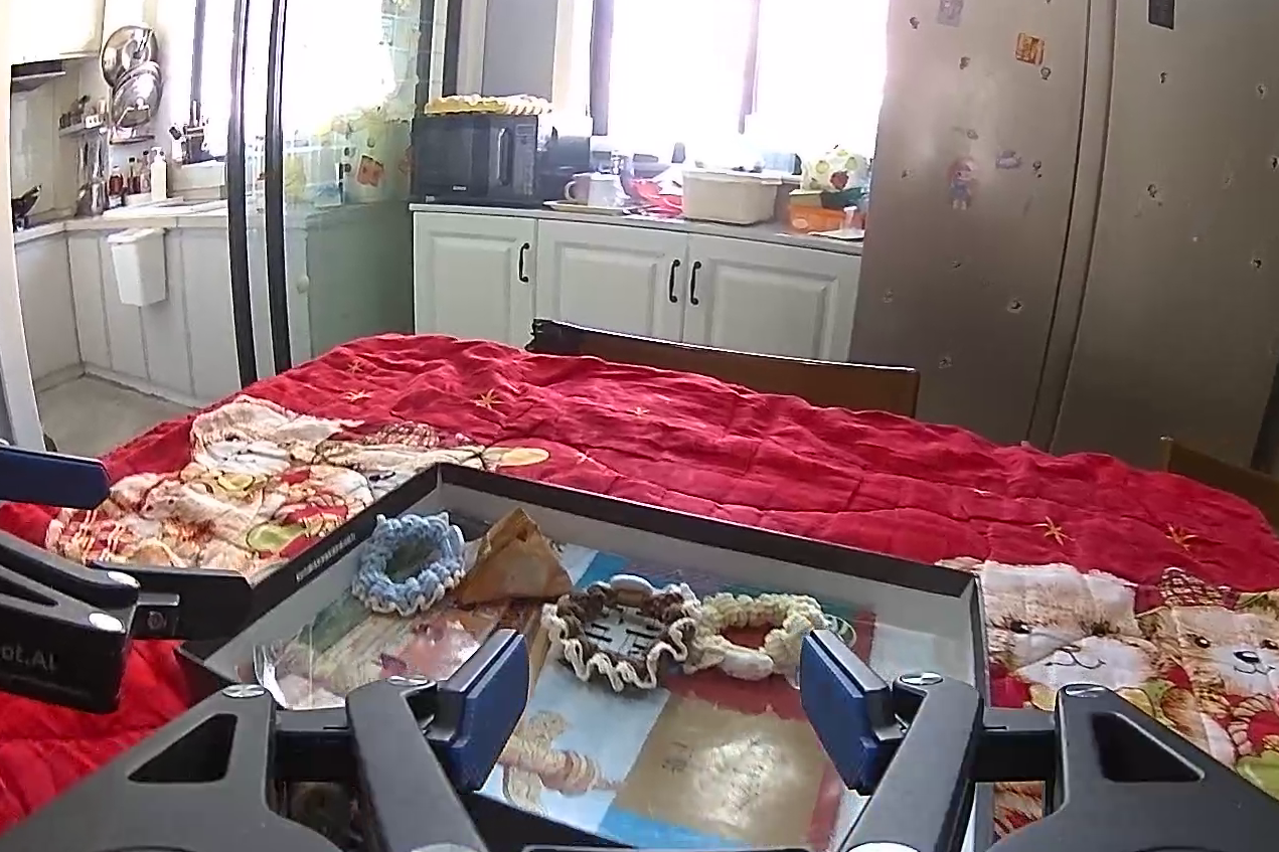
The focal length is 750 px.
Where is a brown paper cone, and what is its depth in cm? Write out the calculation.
Location: (516, 574)
Endpoints: (454, 601), (552, 545)
Span in pixels = sqrt((552 - 454)**2 + (601 - 545)**2) = 113 px
Real span ~ 5.8 cm
Distance from the camera = focal length * real span / span in pixels = 750 * 5.8 / 113 = 38.5 cm
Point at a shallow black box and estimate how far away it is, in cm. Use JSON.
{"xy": [959, 625], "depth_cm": 35.6}
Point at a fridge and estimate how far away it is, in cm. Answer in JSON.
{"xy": [1085, 162], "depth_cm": 115.5}
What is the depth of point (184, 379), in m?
2.528
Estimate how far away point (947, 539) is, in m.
0.471
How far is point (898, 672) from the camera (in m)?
0.336
